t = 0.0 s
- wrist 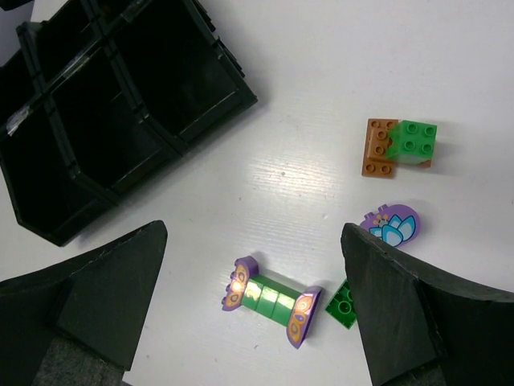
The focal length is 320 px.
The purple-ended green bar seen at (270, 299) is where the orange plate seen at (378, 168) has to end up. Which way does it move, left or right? left
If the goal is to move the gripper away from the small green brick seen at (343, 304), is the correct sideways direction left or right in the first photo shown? left
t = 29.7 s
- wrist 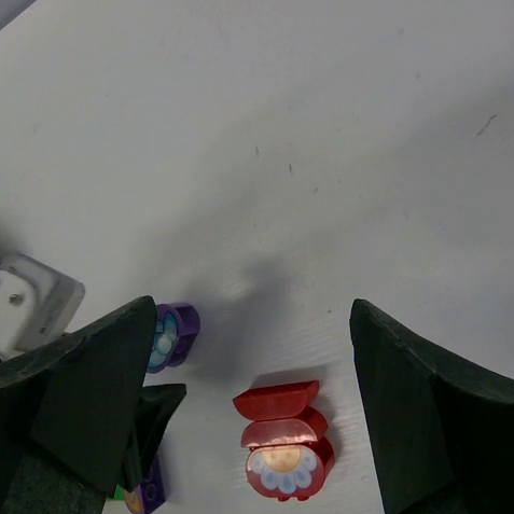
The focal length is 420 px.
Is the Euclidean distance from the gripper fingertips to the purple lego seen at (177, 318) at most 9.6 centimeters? no
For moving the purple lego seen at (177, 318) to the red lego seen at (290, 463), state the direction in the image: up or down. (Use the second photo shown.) down
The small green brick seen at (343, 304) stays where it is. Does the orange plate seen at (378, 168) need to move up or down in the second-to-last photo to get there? down
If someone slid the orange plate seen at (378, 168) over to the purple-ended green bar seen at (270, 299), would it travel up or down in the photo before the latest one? down
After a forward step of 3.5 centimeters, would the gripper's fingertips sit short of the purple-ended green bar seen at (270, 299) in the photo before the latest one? yes
